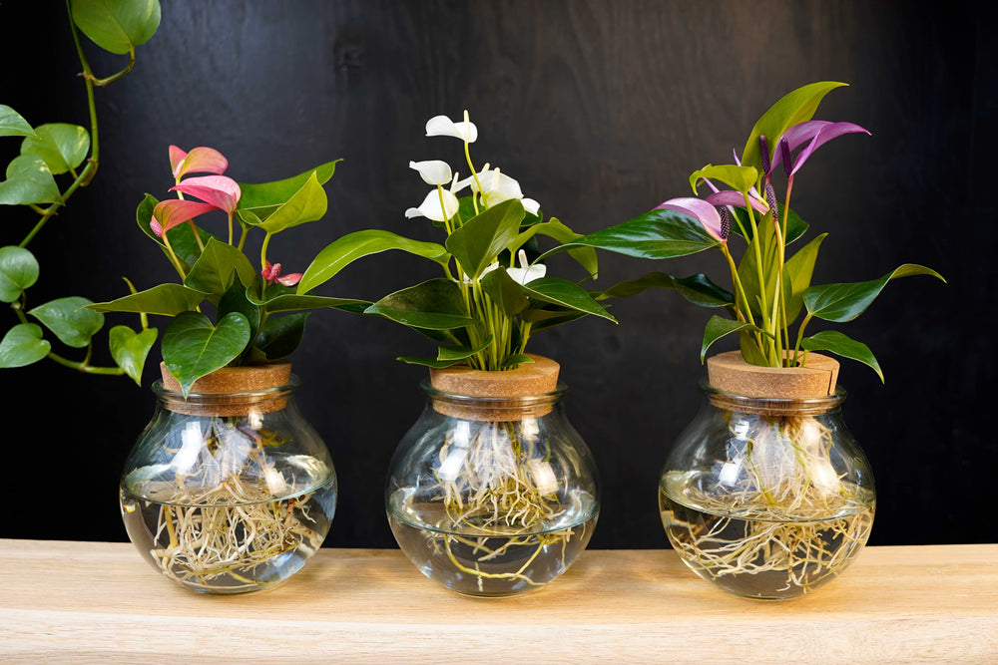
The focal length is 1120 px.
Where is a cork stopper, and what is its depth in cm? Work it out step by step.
Location: (496, 391)
Edges: (434, 397), (557, 386)
Span in the image = sqrt((557 - 434)**2 + (397 - 386)**2) = 123 px
Physical span ~ 8.8 cm
Depth = focal length * physical span / span in the image = 1120 * 8.8 / 123 = 80.1 cm
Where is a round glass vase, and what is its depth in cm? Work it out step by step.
Location: (768, 481)
Edges: (762, 598), (772, 369)
Span in the image = sqrt((772 - 762)**2 + (598 - 369)**2) = 229 px
Physical span ~ 16.3 cm
Depth = focal length * physical span / span in the image = 1120 * 16.3 / 229 = 79.7 cm
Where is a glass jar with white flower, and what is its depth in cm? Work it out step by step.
Location: (486, 383)
Edges: (466, 112), (506, 594)
Span in the image = sqrt((506 - 466)**2 + (594 - 112)**2) = 484 px
Physical span ~ 34.7 cm
Depth = focal length * physical span / span in the image = 1120 * 34.7 / 484 = 80.3 cm
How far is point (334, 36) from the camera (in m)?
1.06
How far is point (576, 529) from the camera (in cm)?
81.1
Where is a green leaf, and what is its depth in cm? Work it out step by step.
Location: (650, 237)
Edges: (538, 259), (718, 241)
Span in the image = sqrt((718 - 538)**2 + (259 - 241)**2) = 181 px
Physical span ~ 12.6 cm
Depth = focal length * physical span / span in the image = 1120 * 12.6 / 181 = 78.0 cm
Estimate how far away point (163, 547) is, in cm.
80.3
